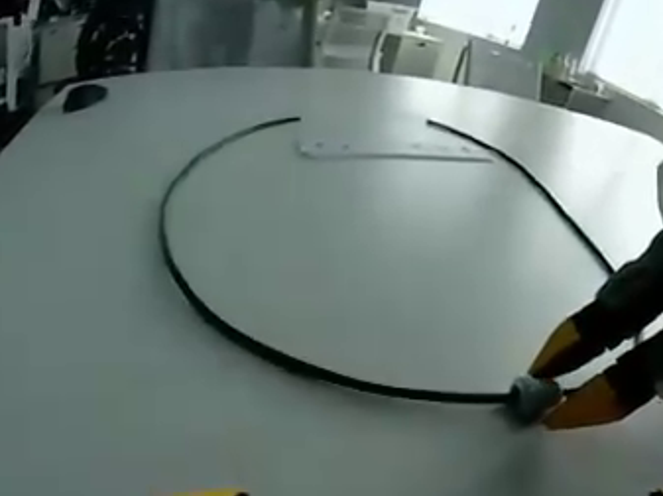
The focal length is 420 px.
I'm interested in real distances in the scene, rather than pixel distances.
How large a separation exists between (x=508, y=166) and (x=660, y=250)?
430 millimetres

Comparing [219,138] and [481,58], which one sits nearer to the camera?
[219,138]

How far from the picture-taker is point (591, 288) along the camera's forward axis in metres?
0.34

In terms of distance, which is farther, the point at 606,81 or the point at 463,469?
the point at 606,81

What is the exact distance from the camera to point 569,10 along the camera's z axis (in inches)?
94.87

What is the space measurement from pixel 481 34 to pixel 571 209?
366.4cm

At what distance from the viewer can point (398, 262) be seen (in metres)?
0.33

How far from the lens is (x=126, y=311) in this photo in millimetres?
253

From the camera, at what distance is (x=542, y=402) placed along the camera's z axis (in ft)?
0.66

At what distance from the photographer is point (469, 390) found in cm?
22.6

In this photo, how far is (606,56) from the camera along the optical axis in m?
2.23

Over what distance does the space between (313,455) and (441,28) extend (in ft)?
14.91

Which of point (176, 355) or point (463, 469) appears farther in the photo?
point (176, 355)

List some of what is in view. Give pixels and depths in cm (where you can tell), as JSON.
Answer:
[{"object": "gland", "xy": [532, 400], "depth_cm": 20.2}, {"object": "cable", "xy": [203, 310]}]

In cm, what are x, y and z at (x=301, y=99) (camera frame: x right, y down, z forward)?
(-6.5, -26.7, 72.3)

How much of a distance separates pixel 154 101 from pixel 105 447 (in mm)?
633

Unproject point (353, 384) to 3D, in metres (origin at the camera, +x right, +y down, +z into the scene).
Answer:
(0.010, 0.074, 0.219)

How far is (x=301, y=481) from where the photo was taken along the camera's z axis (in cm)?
17.3
